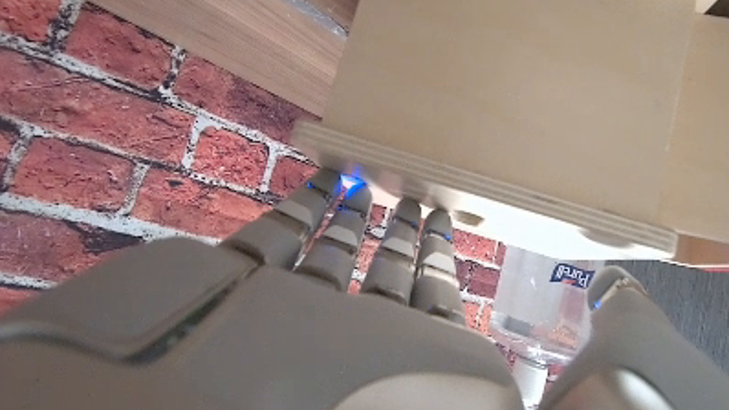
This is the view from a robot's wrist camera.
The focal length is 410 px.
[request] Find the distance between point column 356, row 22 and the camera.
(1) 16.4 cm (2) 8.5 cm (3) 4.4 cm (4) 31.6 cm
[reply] (1) 16.4 cm
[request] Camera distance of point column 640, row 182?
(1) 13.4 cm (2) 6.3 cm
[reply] (1) 13.4 cm
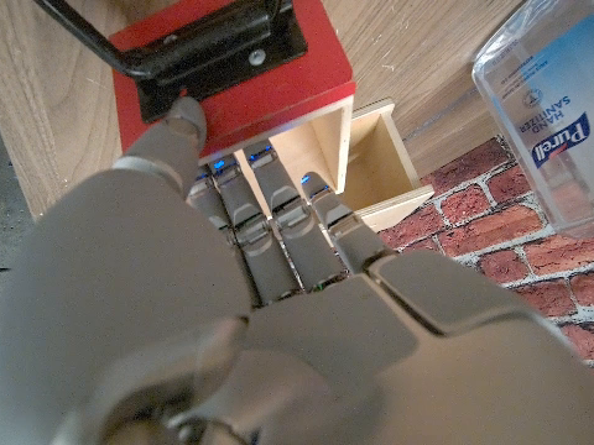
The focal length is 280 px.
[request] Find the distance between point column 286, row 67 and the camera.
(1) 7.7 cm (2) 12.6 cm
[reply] (2) 12.6 cm
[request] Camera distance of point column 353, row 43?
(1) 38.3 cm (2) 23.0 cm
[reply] (2) 23.0 cm
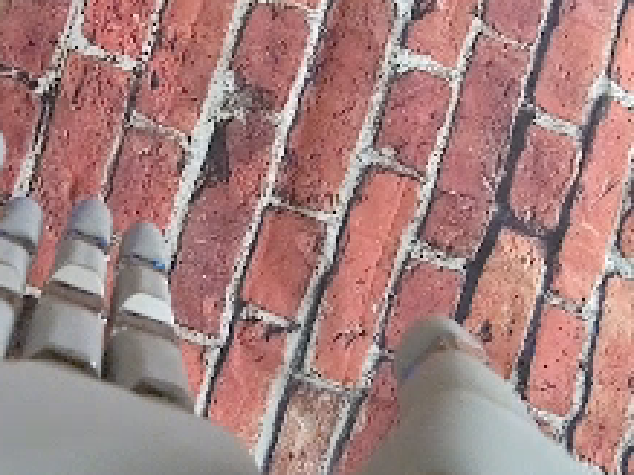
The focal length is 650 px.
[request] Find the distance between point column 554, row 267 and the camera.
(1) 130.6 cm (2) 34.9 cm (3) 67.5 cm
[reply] (3) 67.5 cm
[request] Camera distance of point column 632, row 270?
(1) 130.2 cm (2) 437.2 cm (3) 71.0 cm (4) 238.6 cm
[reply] (3) 71.0 cm
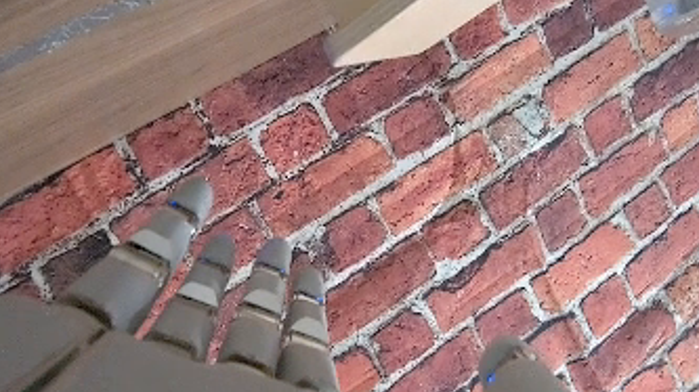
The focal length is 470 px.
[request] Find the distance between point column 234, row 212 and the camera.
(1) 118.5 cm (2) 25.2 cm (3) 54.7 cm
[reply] (3) 54.7 cm
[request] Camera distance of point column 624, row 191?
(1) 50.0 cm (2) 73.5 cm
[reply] (2) 73.5 cm
